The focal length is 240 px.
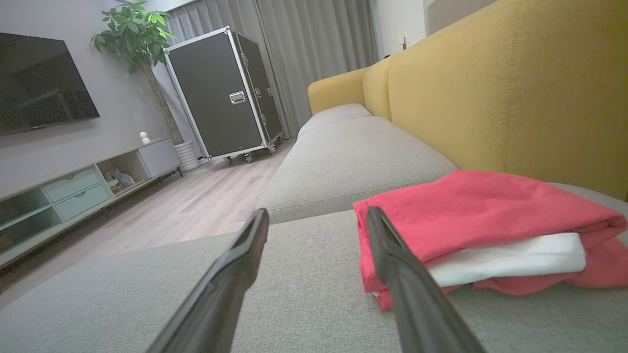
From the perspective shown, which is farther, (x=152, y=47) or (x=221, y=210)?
(x=152, y=47)

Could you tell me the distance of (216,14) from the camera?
3.125 meters

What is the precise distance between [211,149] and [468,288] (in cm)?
285.6

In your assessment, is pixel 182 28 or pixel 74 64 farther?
pixel 182 28

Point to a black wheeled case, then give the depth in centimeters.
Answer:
(220, 93), 244.0 centimeters

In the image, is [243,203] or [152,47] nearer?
[243,203]

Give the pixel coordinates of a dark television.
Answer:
(39, 83)

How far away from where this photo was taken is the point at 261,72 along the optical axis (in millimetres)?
2931

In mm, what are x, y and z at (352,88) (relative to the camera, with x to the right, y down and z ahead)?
(397, -1133, 2539)

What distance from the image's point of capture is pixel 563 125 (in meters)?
0.431

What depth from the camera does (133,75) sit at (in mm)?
2862

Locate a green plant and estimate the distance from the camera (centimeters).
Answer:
(138, 34), 249.8 centimeters

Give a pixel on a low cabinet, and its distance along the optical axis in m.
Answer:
[73,191], 1.732 m

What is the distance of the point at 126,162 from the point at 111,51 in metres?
1.306

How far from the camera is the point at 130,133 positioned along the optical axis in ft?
8.809

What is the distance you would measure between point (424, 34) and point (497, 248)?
5.774ft

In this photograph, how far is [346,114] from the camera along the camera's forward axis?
1859 mm

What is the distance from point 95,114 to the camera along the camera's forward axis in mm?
2226

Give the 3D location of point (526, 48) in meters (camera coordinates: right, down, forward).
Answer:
(0.372, -0.258, 0.404)

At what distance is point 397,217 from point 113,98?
3385mm

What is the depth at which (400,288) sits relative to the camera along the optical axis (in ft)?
0.237
